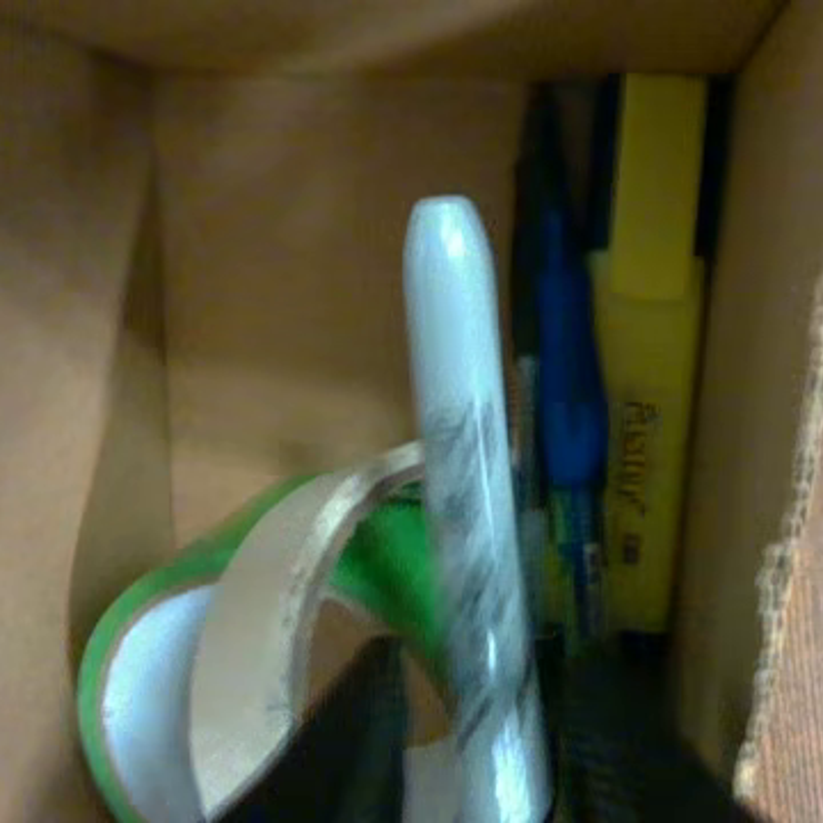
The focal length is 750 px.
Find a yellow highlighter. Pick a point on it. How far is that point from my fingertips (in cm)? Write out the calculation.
Where the fingertips would meet: pixel (493, 676), depth: about 9.5 cm
Yellow highlighter: pixel (648, 270), depth: about 13.9 cm
Forward = object depth - fingertip depth = 13.9 - 9.5 = 4.4 cm
Right of the fingertips: about 2.9 cm
Down from the fingertips: about -6.0 cm
Distance = sqrt(forward^2 + right^2 + down^2) = sqrt(4.4^2 + 2.9^2 + (-6.0)^2) = 8.0 cm
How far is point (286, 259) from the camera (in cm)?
17.4
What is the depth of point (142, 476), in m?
0.18
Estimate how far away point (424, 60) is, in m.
0.14
